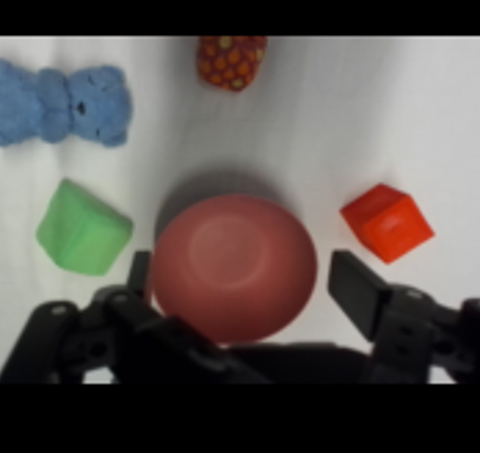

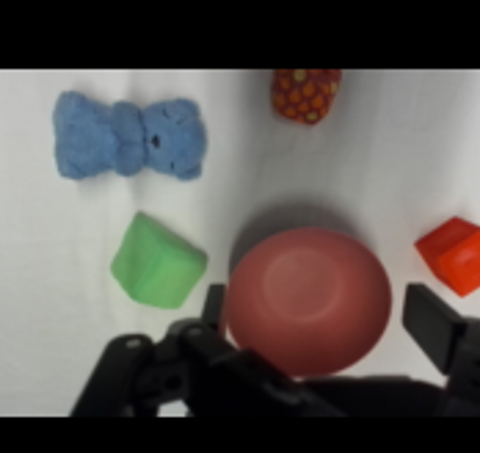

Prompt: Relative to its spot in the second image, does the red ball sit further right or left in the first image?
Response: Left.

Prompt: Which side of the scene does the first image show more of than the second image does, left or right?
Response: Right.

